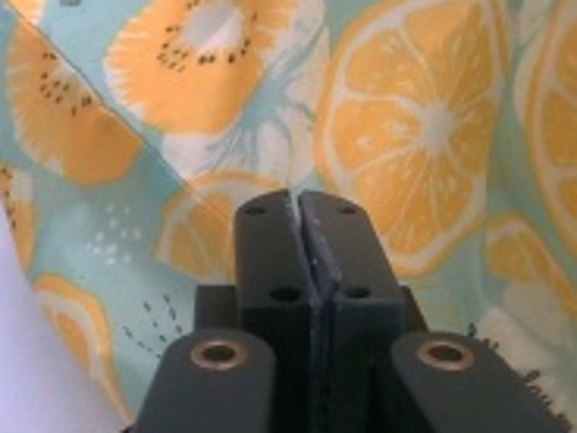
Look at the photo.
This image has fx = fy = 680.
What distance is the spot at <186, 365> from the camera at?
I'd say 74 mm.
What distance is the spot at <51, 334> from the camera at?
I'd say 161 mm.
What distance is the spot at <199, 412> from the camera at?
I'd say 66 mm.
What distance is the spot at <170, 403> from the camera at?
I'd say 68 mm.
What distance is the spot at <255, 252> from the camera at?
I'd say 98 mm.
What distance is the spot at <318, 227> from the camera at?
I'd say 104 mm.
